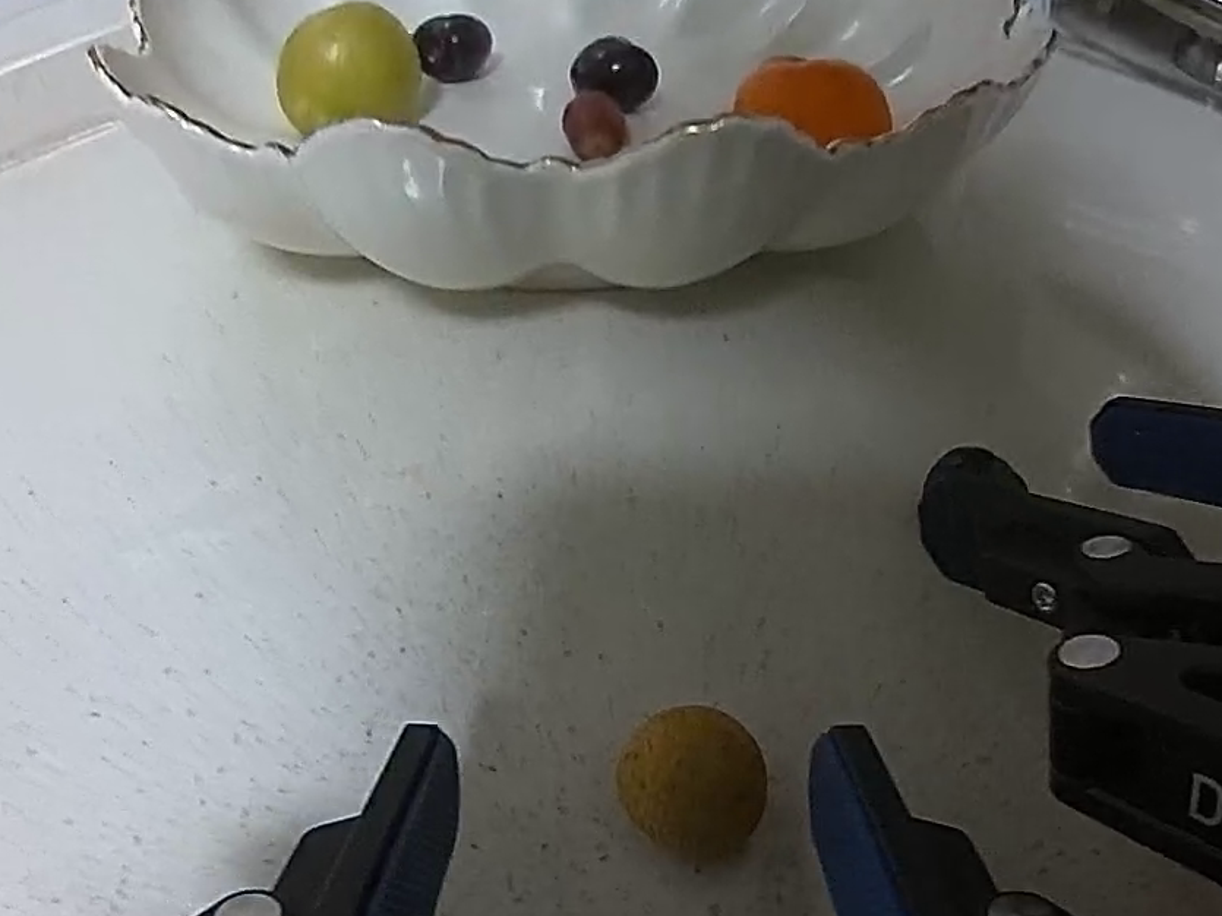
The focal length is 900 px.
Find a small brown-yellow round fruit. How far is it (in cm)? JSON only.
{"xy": [687, 766], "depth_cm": 12.7}
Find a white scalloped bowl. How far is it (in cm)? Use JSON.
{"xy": [476, 192], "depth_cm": 15.8}
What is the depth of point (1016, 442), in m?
0.196
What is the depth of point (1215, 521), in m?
0.181
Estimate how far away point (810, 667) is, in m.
0.157
